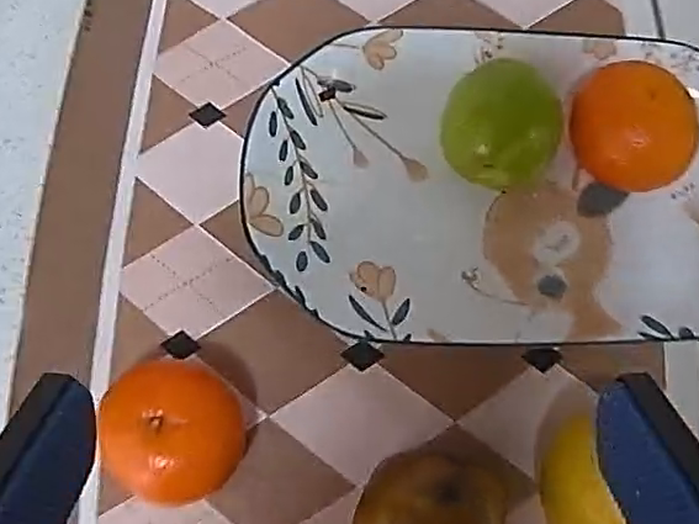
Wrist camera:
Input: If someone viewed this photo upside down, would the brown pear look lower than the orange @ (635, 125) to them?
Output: No.
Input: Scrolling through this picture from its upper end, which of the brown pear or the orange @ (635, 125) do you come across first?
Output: The orange.
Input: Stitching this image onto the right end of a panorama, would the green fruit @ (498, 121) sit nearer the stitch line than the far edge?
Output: No.
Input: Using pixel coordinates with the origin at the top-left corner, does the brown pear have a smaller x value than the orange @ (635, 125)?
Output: Yes.
